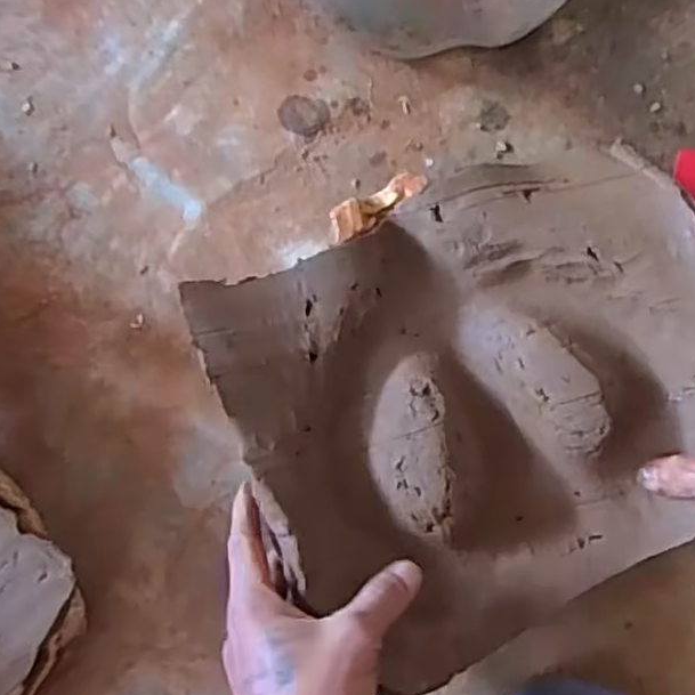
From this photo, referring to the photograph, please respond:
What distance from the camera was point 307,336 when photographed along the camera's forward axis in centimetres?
43.3

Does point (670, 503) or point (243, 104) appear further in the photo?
point (243, 104)

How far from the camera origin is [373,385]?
0.455 metres

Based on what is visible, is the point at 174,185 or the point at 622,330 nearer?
the point at 622,330

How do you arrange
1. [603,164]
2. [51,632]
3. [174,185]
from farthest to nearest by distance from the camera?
[174,185]
[603,164]
[51,632]

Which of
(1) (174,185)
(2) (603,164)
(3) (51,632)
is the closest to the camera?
(3) (51,632)

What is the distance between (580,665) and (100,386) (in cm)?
36.3

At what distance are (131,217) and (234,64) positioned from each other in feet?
0.421

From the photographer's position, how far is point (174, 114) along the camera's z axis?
51.7cm

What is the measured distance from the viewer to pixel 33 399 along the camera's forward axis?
1.671 feet

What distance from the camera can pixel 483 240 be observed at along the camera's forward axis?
1.442 ft

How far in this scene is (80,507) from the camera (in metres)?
0.500

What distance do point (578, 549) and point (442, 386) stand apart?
0.130m

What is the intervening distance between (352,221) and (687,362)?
217mm

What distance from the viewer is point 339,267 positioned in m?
0.434

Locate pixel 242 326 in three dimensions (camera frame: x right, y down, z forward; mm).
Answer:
(-59, -12, 423)

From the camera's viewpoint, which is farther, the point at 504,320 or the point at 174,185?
the point at 174,185

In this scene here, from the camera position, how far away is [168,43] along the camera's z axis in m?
0.521

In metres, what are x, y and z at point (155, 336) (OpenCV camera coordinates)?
(-0.127, -0.008, 0.507)

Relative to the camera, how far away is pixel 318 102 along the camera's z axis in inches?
20.22

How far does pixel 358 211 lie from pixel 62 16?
0.259 meters

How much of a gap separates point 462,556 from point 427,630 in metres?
0.050

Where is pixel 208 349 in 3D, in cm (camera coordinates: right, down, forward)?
(-7.6, 0.1, 41.6)
